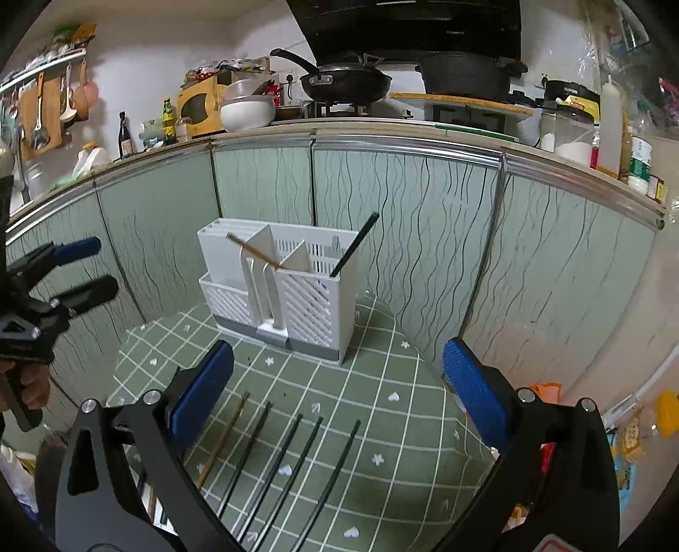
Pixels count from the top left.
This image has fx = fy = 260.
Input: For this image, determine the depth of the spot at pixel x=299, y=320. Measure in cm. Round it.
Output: 35 centimeters
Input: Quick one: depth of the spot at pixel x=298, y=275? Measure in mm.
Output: 302 millimeters
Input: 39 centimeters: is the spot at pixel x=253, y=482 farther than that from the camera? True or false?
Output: False
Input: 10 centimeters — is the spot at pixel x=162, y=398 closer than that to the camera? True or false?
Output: True
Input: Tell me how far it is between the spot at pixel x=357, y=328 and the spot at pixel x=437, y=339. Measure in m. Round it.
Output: 0.35 meters
